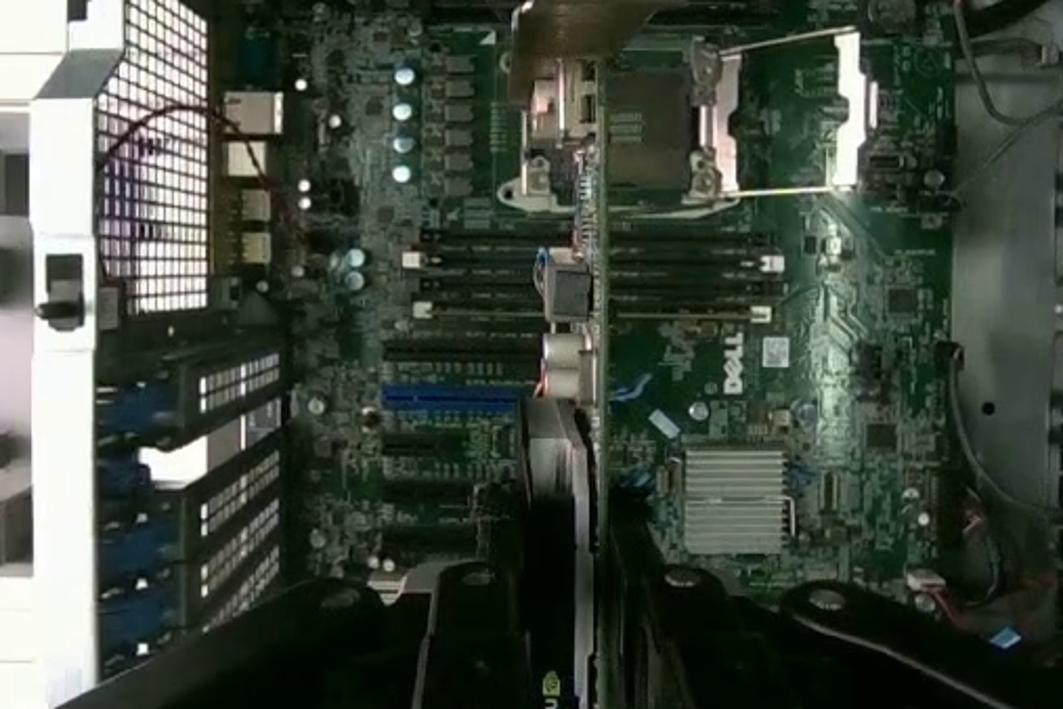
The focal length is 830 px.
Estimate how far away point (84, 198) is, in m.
0.210
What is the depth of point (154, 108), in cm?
26.8
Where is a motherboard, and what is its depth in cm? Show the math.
Pixel: (749, 177)
Endpoints: (271, 262), (948, 262)
Apparent size = 948 - 271 = 677 px
Physical size ~ 29.0 cm
Depth = focal length * physical size / apparent size = 830 * 29.0 / 677 = 35.6 cm
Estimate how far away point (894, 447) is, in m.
0.352
